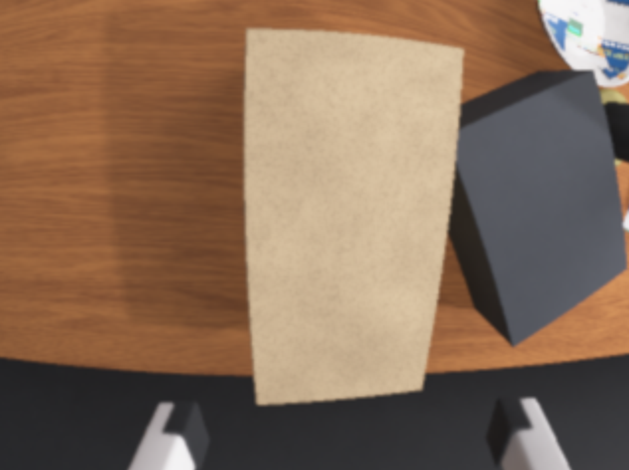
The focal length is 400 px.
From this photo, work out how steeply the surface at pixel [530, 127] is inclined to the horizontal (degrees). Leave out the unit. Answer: 0
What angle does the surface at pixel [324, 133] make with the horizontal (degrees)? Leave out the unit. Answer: 0
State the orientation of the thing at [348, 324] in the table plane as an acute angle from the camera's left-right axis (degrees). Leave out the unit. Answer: 89
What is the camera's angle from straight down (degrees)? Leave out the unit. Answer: 19
